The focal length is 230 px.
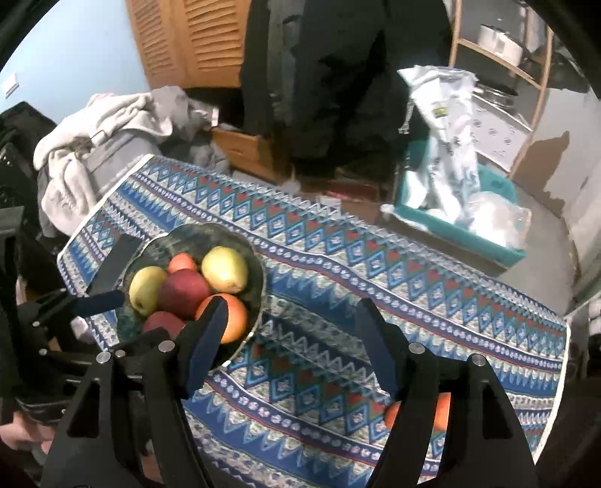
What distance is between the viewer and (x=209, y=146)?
88.2 centimetres

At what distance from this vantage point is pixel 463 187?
390 millimetres

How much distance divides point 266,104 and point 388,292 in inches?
21.12

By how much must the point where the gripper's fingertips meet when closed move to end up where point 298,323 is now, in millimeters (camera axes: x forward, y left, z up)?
(143, -8, -63)

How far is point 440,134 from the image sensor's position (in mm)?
347

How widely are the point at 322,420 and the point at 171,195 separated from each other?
483mm

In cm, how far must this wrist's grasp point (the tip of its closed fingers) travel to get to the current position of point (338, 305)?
17.7

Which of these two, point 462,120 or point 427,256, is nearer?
point 427,256

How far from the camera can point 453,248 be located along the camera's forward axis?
0.405m

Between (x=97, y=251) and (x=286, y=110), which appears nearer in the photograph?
(x=97, y=251)

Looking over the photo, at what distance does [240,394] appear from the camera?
0.226 meters

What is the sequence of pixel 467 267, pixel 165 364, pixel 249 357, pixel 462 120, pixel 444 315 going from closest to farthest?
1. pixel 165 364
2. pixel 249 357
3. pixel 444 315
4. pixel 467 267
5. pixel 462 120

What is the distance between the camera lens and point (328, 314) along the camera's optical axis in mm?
282

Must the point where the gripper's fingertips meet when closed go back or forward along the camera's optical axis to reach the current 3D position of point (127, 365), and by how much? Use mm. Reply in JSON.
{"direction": "back", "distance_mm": 67}

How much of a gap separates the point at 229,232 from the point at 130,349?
24.0 centimetres

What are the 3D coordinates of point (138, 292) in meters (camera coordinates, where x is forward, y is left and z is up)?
(0.273, 0.216, -0.071)

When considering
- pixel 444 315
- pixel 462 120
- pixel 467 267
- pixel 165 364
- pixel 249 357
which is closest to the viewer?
pixel 165 364

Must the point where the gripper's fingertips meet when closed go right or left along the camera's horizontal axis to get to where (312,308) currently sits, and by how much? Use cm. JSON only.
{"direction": "right", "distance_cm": 2.7}

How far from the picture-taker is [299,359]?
0.251 meters

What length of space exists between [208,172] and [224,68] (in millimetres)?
453

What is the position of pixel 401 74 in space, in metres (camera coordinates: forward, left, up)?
(0.307, -0.205, 0.312)

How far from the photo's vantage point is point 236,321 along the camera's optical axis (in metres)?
0.253

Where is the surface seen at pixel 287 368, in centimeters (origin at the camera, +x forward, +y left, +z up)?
(24.4, 0.4, -14.8)

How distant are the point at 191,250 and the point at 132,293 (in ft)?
0.393

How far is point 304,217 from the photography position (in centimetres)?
37.8

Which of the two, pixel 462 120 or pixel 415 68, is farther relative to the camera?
pixel 462 120

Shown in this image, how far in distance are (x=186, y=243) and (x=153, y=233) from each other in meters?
0.115
